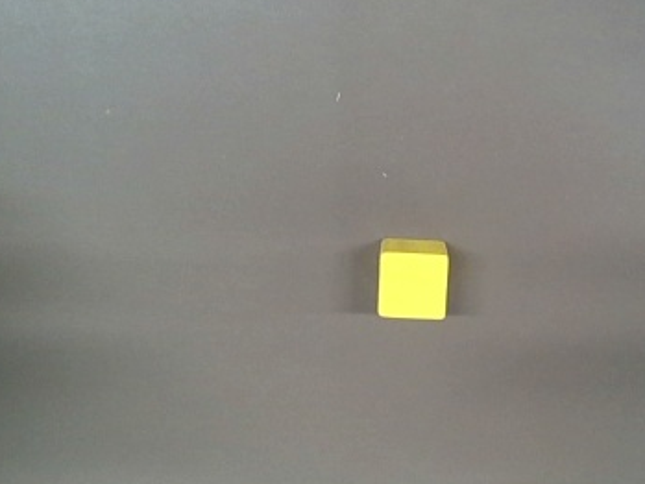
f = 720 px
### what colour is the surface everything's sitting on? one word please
grey

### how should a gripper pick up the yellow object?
close the jaws on two opposite sides and lift it straight up.

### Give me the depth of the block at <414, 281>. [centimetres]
51.2 centimetres.

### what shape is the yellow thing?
it's a cube with slightly rounded corners.

